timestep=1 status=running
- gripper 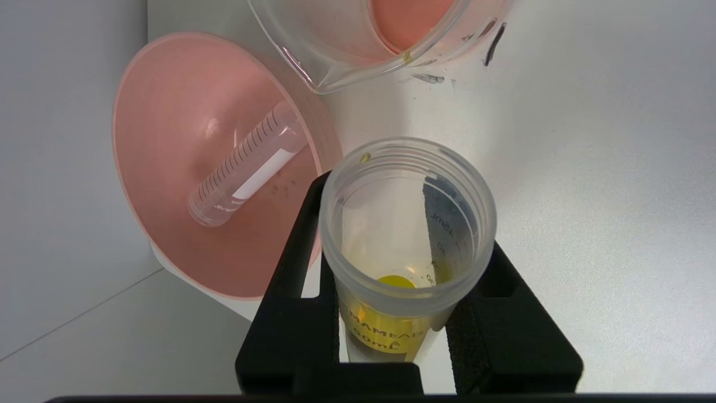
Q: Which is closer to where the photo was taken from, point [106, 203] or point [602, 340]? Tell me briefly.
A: Point [602, 340] is closest.
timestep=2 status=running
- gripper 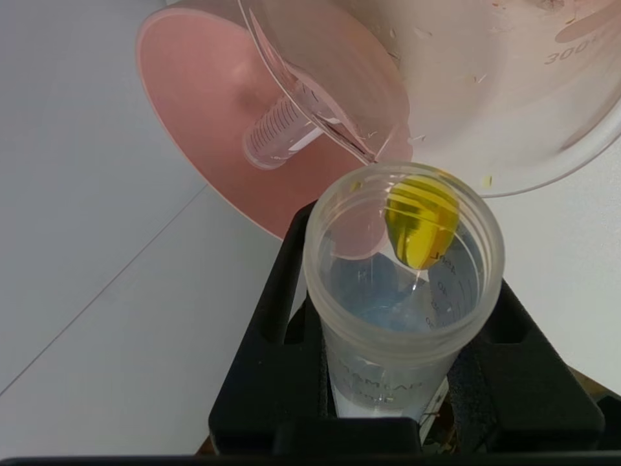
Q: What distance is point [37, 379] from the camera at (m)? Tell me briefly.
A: 0.363 metres.
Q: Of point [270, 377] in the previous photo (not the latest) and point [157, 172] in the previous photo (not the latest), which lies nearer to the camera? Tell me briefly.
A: Point [270, 377] in the previous photo (not the latest).
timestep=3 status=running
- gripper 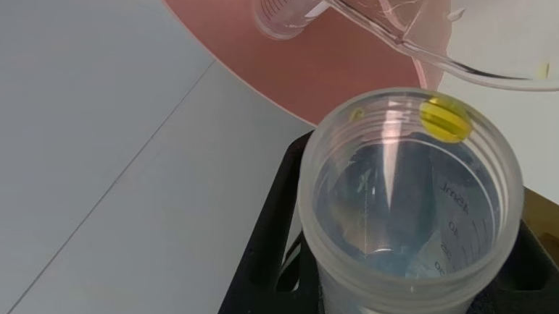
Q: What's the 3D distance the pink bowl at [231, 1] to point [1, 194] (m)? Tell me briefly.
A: Best guess: 0.190 metres.
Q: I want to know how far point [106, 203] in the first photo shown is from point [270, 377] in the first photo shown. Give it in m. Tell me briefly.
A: I'd say 0.311 metres.
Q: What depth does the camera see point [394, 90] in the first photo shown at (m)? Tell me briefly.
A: Looks like 0.223 metres.
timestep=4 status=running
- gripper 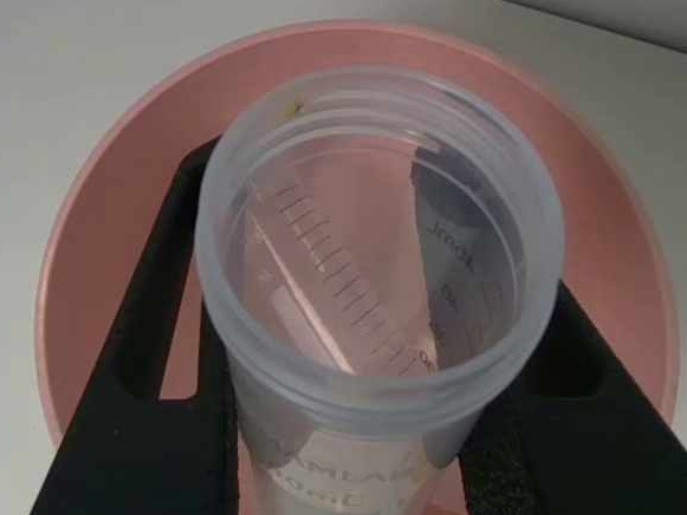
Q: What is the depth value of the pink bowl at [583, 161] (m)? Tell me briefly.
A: 0.196 metres.
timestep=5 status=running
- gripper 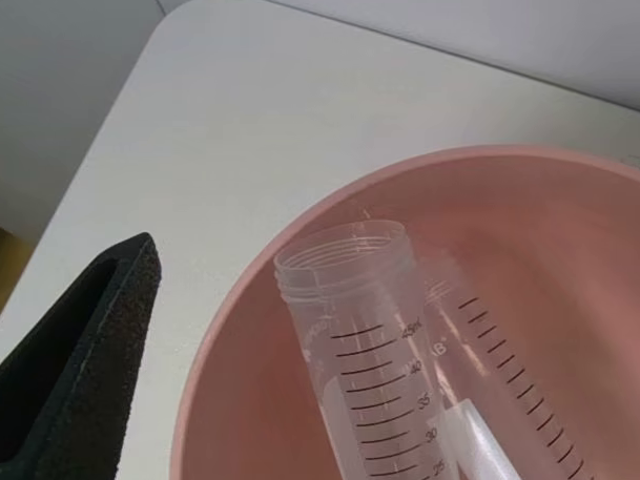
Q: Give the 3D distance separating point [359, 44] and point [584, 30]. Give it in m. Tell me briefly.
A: They're about 0.085 metres apart.
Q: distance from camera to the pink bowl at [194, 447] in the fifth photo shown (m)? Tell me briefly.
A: The depth is 0.153 metres.
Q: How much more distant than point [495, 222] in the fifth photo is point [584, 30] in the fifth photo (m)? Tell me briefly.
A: 0.031 metres behind.
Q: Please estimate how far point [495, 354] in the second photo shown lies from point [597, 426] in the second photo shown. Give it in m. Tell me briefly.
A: Around 0.018 metres, point to point.
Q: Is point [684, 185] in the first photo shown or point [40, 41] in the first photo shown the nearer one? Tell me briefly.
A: The closer one is point [684, 185] in the first photo shown.
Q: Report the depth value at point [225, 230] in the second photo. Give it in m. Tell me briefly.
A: Looks like 0.496 metres.
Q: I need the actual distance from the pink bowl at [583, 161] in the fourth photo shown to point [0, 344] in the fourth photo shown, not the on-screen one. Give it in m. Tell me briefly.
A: It comes to 0.197 metres.
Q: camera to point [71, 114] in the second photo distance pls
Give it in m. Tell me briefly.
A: Its depth is about 0.271 metres.
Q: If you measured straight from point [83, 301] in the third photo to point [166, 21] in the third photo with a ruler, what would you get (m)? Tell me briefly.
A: Roughly 0.256 metres.
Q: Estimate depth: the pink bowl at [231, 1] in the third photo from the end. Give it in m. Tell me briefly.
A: Estimated at 0.257 metres.
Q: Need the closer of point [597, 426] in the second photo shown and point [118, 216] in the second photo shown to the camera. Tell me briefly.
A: Closer: point [597, 426] in the second photo shown
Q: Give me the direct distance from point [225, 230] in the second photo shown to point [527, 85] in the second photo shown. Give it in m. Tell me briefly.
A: I'd say 0.378 metres.
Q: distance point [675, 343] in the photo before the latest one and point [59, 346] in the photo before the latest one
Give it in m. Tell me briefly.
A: Close to 0.143 metres.
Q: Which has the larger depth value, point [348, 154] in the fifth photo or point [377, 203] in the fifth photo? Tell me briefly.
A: Point [348, 154] in the fifth photo is more distant.
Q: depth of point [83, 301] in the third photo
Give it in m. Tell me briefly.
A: It's roughly 0.435 metres from the lens.
